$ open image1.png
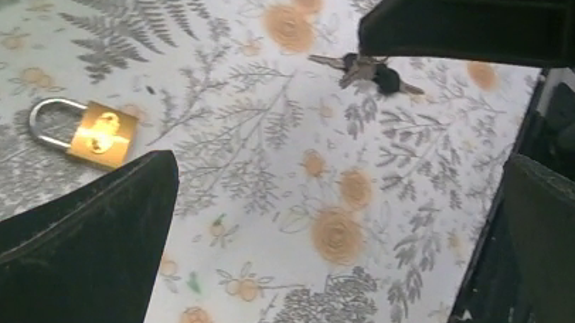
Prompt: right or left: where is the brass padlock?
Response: left

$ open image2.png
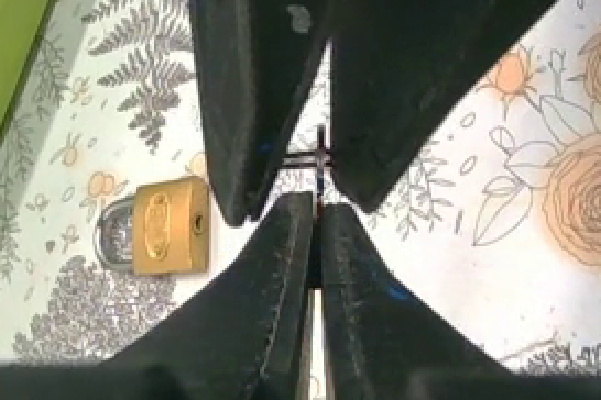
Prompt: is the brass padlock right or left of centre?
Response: left

